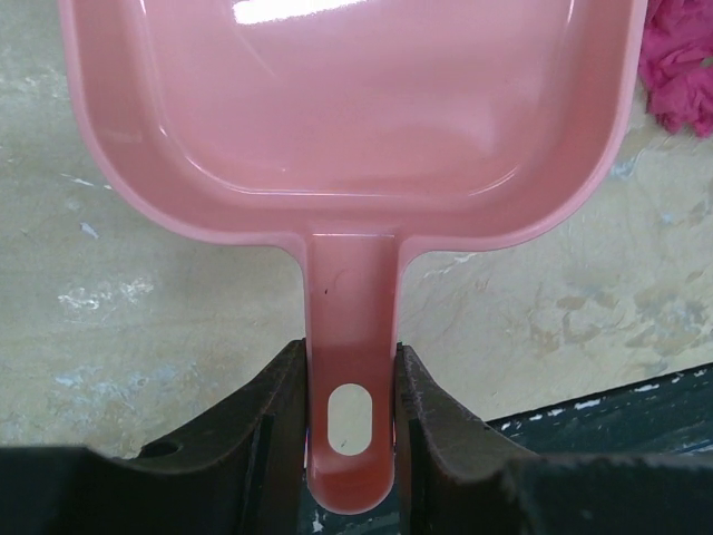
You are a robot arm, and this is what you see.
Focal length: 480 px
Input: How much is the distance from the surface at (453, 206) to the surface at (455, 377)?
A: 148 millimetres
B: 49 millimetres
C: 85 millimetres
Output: A
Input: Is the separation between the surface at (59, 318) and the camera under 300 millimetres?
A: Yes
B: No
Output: A
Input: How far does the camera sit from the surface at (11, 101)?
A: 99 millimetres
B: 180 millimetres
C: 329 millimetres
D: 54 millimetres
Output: B
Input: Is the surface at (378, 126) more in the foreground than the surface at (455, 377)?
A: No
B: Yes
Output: B
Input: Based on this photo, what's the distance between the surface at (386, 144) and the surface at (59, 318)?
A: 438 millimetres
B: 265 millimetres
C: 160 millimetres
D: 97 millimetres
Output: C
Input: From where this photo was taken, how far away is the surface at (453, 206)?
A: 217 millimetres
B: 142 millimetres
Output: B
